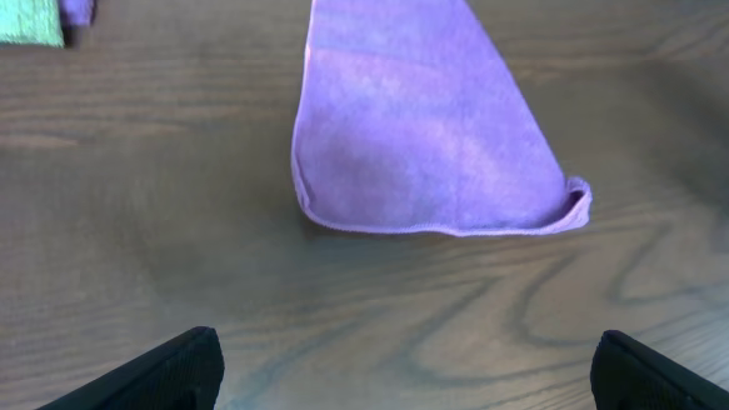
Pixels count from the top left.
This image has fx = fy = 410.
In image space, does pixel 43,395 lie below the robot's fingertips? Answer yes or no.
yes
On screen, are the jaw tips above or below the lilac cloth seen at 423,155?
below
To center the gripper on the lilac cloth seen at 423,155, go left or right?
right
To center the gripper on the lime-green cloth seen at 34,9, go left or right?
left
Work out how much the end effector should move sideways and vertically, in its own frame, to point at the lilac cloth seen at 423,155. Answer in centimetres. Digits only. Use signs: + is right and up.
(1.7, -4.3)
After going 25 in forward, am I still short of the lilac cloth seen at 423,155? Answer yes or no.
no
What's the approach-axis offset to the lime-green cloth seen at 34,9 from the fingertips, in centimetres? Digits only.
25.1
